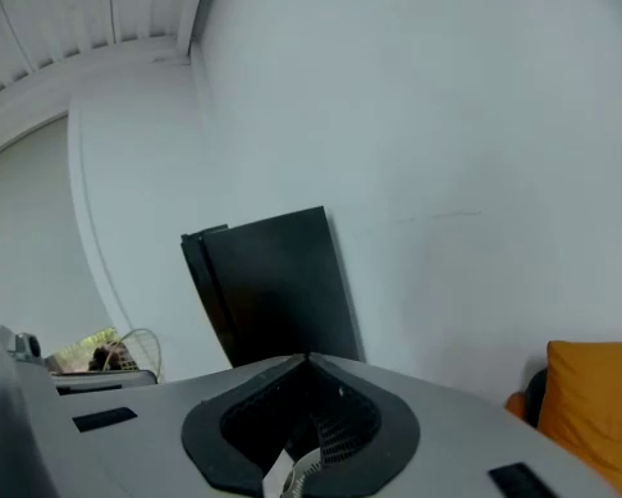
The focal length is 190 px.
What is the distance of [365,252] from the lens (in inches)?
20.86

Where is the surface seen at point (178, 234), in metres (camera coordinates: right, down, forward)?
(-0.819, -0.099, 1.062)

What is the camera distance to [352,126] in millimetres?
431

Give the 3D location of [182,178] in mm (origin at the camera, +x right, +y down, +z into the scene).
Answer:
(-813, -462, 1072)

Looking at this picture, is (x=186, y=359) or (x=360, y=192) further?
(x=186, y=359)

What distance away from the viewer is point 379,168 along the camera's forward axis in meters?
0.418

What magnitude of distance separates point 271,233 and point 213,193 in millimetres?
965

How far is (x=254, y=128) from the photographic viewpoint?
2.498 feet

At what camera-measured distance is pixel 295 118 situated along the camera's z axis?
56.7 centimetres

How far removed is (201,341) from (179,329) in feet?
0.539

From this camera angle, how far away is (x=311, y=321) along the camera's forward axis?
51.1cm

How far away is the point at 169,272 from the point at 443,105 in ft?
4.576

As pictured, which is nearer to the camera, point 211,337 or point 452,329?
point 452,329

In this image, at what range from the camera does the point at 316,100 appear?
1.575ft

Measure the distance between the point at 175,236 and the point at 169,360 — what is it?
821 mm

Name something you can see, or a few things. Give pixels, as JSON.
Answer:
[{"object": "white tag", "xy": [277, 494]}]

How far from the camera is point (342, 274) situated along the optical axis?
619 millimetres

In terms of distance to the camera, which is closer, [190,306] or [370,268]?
[370,268]
